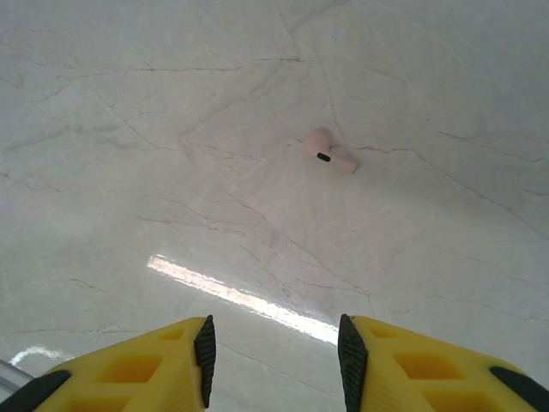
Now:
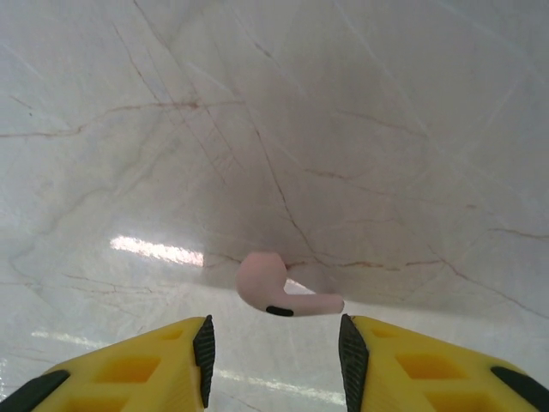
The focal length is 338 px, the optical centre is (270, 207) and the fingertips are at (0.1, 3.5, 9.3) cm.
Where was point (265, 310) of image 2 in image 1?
[316, 156]
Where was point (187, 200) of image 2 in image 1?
[284, 107]
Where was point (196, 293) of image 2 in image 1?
[277, 160]
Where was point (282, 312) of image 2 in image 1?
[325, 158]
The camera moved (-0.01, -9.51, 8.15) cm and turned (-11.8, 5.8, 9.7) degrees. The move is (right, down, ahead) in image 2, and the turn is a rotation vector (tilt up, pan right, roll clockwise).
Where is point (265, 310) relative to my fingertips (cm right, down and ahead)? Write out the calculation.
Match in image 1: (316, 156)
Lens distortion: small
With the camera's turn undone = (316, 156) rotated by (11.8, -5.8, -9.7) degrees = (267, 78)
Parallax in y = 78 - 310 = -232 px
Pixels from centre = 78 - 207 = -129 px
Depth = (focal length · move down - pixels from centre · move ahead) / parallax = (338 · (-9.51) - (-129) · 8.15) / (-232) = (-3214.38 - (-1051.35)) / (-232) = -2163.03 / (-232) = 9.3 cm
Right of the camera = (x - centre x) · depth / focal length = (265 - 270) · 9.3 / 338 = -0.1 cm
Down from the camera = (y - centre y) · depth / focal length = (310 - 207) · 9.3 / 338 = 2.8 cm
Offset = (right, down, depth) - fingertips = (-0.1, 2.8, 9.3) - (0.1, 3.5, 9.3) = (-0.2, -0.7, 0.0) cm
Between the fingers? yes
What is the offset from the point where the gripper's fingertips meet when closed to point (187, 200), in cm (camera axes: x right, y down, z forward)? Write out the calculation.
Match in image 1: (284, 107)
Lens distortion: small
With the camera's turn undone = (284, 107) rotated by (11.8, -5.8, -9.7) degrees = (225, 27)
Parallax in y = 27 - 200 = -173 px
Pixels from centre = 27 - 207 = -180 px
Depth = (focal length · move down - pixels from centre · move ahead) / parallax = (338 · (-9.51) - (-180) · 8.15) / (-173) = (-3214.38 - (-1467)) / (-173) = -1747.38 / (-173) = 10.1 cm
Right of the camera = (x - centre x) · depth / focal length = (187 - 270) · 10.1 / 338 = -2.5 cm
Down from the camera = (y - centre y) · depth / focal length = (200 - 207) · 10.1 / 338 = -0.2 cm
Offset = (right, down, depth) - fingertips = (-2.5, -0.2, 10.1) - (0.1, 3.5, 9.3) = (-2.6, -3.7, 0.8) cm
Between the fingers? no
